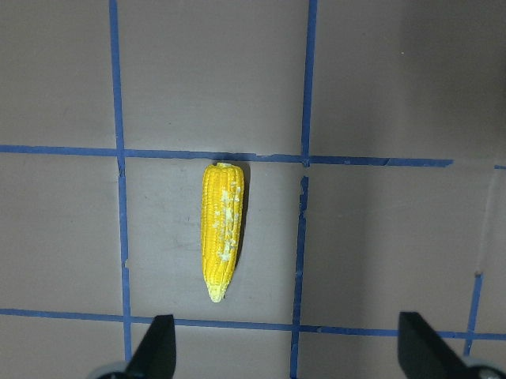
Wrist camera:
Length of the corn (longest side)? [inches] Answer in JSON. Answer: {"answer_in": 7.2}
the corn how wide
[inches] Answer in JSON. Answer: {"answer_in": 1.8}
